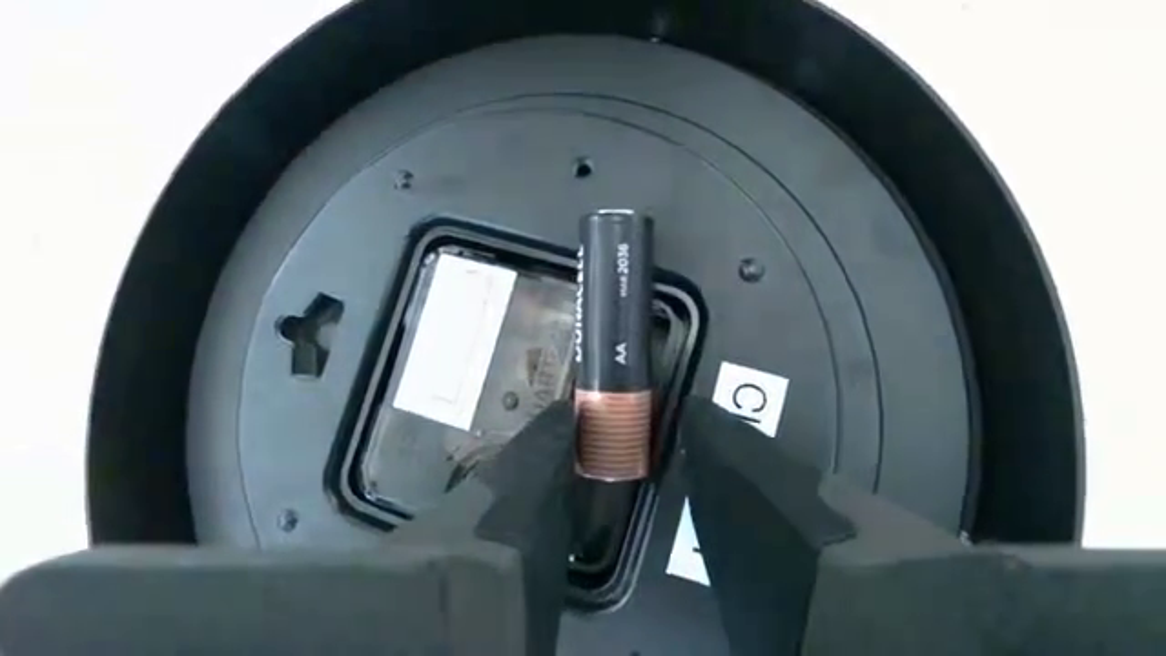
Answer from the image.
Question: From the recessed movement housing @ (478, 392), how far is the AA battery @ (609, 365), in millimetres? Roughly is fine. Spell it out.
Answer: Thirty-four millimetres

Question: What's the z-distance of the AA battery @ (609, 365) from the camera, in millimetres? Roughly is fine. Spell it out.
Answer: One hundred one millimetres

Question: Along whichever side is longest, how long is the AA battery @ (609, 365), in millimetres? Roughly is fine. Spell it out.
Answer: Forty-six millimetres

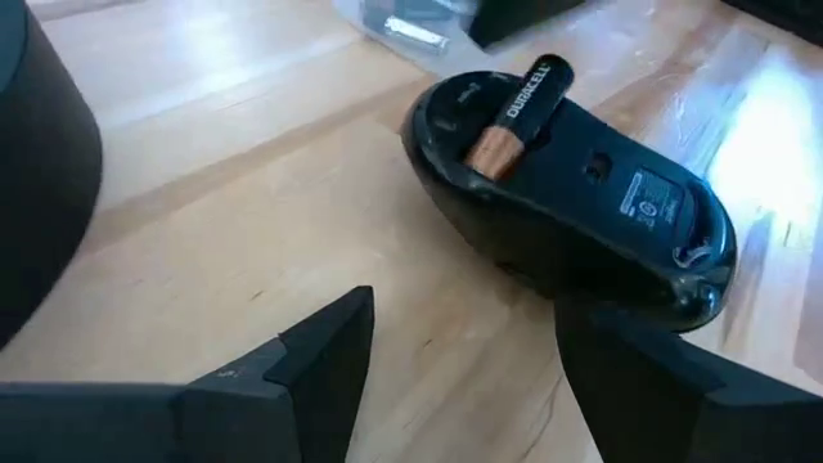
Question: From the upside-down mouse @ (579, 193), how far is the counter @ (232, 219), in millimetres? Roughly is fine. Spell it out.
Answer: One hundred eight millimetres

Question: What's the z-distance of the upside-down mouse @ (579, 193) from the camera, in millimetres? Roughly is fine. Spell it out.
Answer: One hundred nineteen millimetres

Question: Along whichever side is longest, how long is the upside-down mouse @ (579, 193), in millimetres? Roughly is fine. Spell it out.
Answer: One hundred five millimetres

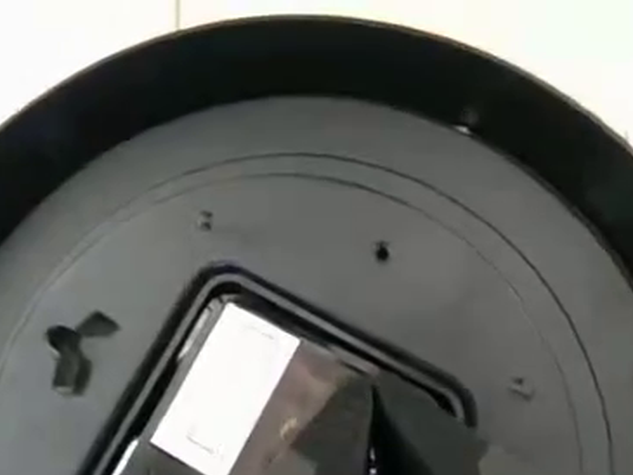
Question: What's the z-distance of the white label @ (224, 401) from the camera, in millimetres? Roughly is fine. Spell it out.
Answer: One hundred twenty-five millimetres

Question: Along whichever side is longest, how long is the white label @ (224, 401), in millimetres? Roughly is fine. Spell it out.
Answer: Thirty-six millimetres

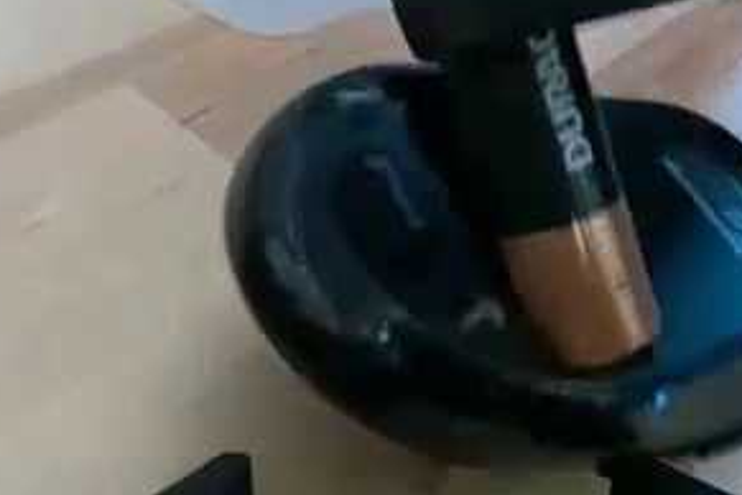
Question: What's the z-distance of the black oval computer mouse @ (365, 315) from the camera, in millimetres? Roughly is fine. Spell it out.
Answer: Ninety-five millimetres

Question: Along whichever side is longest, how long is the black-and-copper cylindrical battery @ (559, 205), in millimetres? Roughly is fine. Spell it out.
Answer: Thirty-eight millimetres

